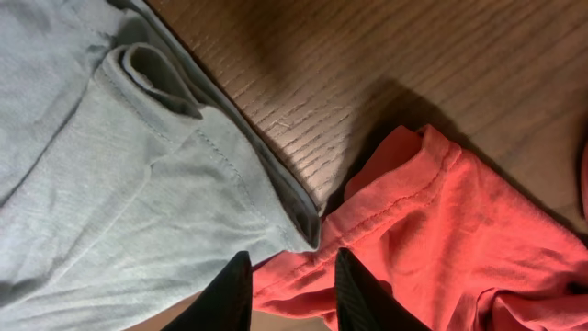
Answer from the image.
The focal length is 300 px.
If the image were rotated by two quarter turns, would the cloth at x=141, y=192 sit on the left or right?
right

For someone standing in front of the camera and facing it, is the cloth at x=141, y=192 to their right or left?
right

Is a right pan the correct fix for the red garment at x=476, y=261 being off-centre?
yes

